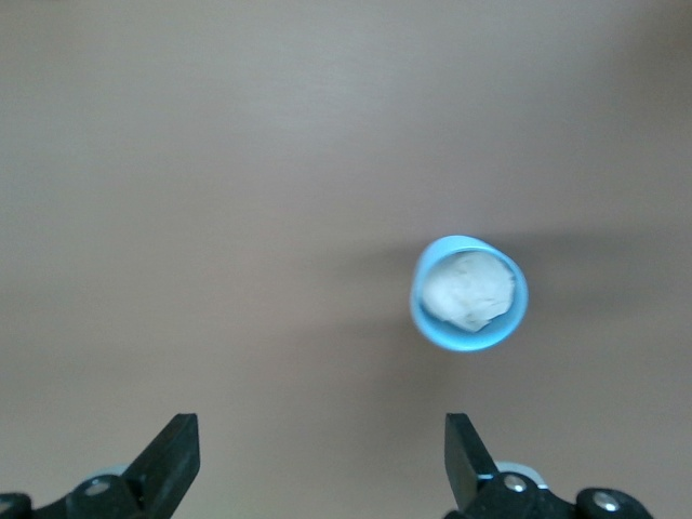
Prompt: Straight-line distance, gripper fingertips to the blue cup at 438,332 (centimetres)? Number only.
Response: 16.6

